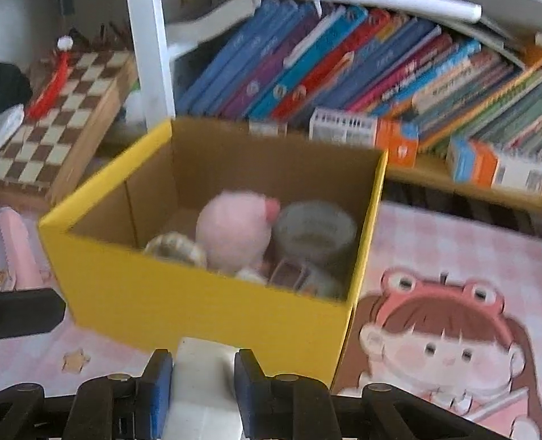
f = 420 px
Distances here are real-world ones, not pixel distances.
(1) What is the direct line distance between pixel <242, 66> and pixel <503, 171>?
Solution: Estimated: 385 mm.
(2) What's the z-distance of the pink plush from the camera? If something is missing from the image, reply "missing".
Solution: Estimated at 371 mm.
(3) What's the range from the camera to the white block at pixel <200, 411>? If something is missing from the image, reply "missing".
Solution: Estimated at 113 mm.
